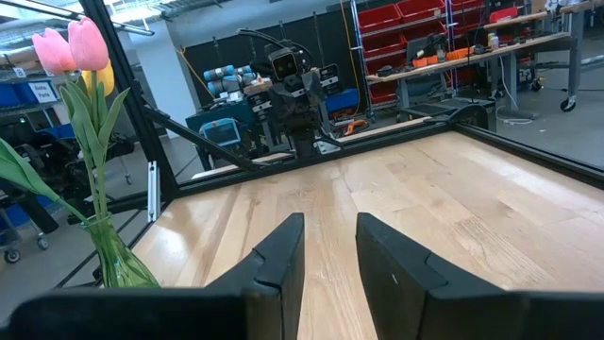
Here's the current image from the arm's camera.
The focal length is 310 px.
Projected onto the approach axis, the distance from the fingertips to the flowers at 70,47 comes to 230mm.
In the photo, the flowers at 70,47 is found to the left of the gripper.
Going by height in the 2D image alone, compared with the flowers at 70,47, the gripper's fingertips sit lower.
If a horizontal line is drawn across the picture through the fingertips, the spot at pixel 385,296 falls below it.
